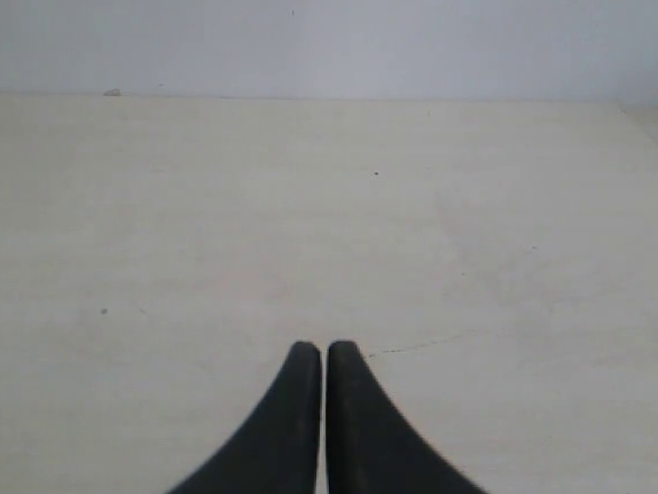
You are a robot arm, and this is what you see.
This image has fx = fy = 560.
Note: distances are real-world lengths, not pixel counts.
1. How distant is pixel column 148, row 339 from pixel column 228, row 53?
Approximately 36.5 cm.
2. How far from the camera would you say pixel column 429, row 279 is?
38.7 cm from the camera.
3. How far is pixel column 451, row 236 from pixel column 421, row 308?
roughly 8.6 cm
